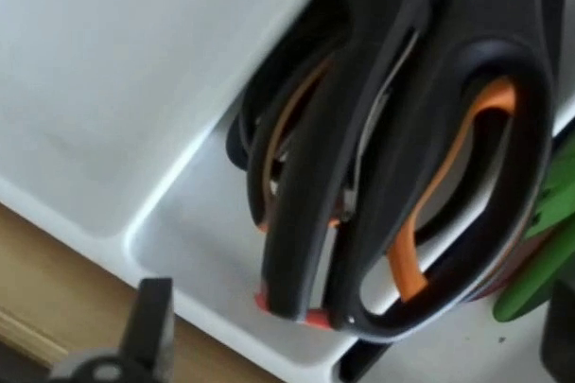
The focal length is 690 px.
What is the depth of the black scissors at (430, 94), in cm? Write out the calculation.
Actual span: about 7.5 cm
Edges: (300, 63), (551, 123)
Span in the image = sqrt((551 - 300)^2 + (123 - 63)^2) = 258 px
Depth = focal length * actual span / span in the image = 690 * 7.5 / 258 = 20.1 cm
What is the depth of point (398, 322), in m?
0.210
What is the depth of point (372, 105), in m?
0.190
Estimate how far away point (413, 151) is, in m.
0.192
